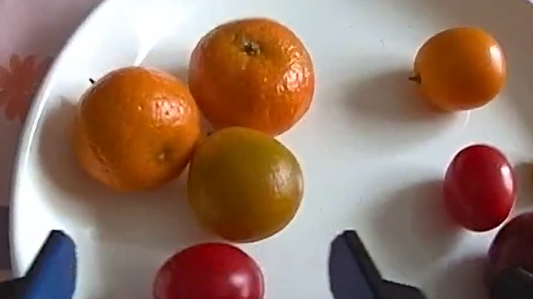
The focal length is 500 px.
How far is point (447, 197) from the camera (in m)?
0.167
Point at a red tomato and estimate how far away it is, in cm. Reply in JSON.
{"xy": [211, 284], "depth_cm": 13.2}
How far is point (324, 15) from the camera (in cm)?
21.8
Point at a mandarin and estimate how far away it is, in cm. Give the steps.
Position in the image: (139, 119)
Edges: (74, 129), (200, 129)
Span in pixels = 200 - 74 = 126 px
True span ≈ 3.9 cm
Depth = focal length * true span / span in pixels = 500 * 3.9 / 126 = 15.5 cm
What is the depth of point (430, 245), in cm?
16.9
